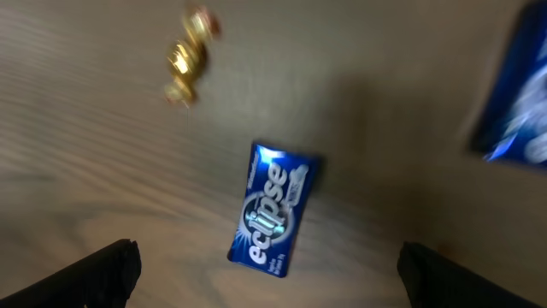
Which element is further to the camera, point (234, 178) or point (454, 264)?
point (234, 178)

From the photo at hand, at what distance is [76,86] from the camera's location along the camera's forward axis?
0.654 ft

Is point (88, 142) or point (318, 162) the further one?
point (88, 142)

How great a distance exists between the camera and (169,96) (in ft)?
0.611

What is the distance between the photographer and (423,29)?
0.153 meters

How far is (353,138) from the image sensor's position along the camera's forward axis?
0.168 m

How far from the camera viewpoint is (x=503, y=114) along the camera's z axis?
0.472ft

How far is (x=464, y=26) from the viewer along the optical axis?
14.9cm

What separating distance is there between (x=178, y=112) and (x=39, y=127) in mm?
116

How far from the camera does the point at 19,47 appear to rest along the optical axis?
20.4cm

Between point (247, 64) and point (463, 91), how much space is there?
12.5 centimetres

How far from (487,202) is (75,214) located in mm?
281

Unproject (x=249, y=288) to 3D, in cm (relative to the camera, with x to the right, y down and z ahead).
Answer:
(-1.5, 9.3, 19.6)

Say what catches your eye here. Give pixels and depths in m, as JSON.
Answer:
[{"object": "blue gum pack", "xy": [273, 210], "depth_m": 0.163}, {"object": "gold-wrapped candy", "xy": [189, 56], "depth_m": 0.171}]

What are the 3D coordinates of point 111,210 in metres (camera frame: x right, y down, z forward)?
(-0.120, 0.040, 0.208)

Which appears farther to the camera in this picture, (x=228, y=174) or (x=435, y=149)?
(x=228, y=174)

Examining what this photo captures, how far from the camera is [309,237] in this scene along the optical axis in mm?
182

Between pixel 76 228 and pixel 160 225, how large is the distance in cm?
7.3
